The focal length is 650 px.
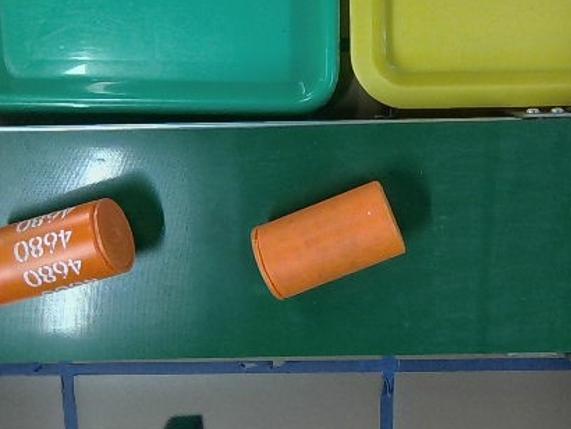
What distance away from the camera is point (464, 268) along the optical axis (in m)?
0.400

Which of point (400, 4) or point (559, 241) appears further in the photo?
point (400, 4)

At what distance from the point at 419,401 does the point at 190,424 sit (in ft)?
1.264

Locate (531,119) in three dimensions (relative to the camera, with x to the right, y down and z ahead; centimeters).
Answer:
(14.8, -5.7, 37.6)

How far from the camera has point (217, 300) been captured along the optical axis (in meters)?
0.420

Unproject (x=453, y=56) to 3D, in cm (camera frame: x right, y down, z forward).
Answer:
(11.5, -10.9, 43.4)

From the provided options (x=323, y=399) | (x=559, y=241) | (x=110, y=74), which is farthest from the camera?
(x=323, y=399)

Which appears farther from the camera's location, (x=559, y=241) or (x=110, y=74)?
(x=110, y=74)

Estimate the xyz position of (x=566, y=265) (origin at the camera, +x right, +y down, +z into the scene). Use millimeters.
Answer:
(176, 32, 393)

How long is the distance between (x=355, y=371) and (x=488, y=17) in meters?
0.275

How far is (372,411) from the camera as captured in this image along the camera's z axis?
500 millimetres

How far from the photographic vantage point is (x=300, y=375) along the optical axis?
49.8 cm

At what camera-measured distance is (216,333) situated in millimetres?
425

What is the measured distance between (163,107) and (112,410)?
0.790 ft

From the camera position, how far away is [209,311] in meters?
0.423

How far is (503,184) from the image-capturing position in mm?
385

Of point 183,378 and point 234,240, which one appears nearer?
point 234,240

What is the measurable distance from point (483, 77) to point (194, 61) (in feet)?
0.652

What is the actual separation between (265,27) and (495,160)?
0.180 m

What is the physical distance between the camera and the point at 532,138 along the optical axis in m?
0.377

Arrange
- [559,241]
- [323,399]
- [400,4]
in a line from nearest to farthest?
1. [559,241]
2. [400,4]
3. [323,399]

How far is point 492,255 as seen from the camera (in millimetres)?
396

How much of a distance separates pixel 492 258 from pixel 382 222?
82mm
